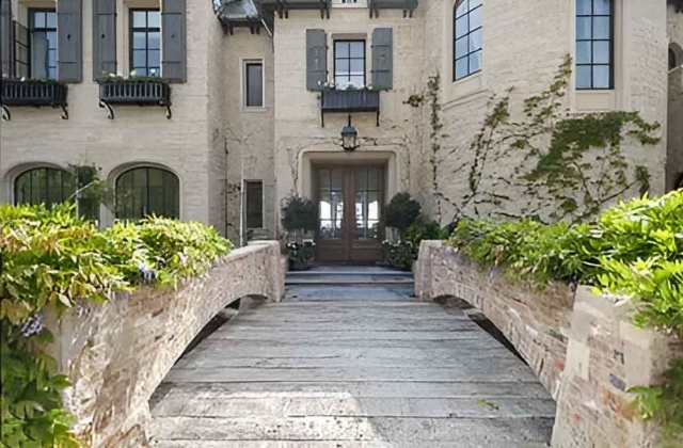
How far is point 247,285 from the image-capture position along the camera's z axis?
5.18m

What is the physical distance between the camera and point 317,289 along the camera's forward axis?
6.97 meters

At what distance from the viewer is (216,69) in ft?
31.1

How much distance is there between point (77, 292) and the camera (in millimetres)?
1869

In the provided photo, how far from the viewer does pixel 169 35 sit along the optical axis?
884cm

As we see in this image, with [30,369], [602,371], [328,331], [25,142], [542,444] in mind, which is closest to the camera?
[30,369]

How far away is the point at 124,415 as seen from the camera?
228 centimetres

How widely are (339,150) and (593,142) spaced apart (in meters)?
4.92

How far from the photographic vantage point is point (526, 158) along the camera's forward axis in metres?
7.65

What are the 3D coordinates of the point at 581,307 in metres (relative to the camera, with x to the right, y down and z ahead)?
(1.28, 0.45, 2.21)

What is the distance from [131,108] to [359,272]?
6031mm

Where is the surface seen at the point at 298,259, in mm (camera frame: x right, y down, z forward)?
(-885, 732, 8469)

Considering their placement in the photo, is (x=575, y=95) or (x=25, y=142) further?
(x=25, y=142)

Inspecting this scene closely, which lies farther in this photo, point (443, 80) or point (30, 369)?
point (443, 80)

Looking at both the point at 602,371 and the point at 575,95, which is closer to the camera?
the point at 602,371

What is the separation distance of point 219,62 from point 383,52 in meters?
3.84

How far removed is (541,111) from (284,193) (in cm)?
541

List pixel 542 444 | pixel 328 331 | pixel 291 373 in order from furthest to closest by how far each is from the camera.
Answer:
pixel 328 331 → pixel 291 373 → pixel 542 444

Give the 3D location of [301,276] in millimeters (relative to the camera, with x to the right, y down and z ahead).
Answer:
(-746, 985, 7715)

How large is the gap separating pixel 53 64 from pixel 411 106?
7945 millimetres

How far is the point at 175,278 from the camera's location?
2830mm

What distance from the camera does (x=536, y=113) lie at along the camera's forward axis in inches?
301

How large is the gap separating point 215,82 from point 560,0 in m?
7.11
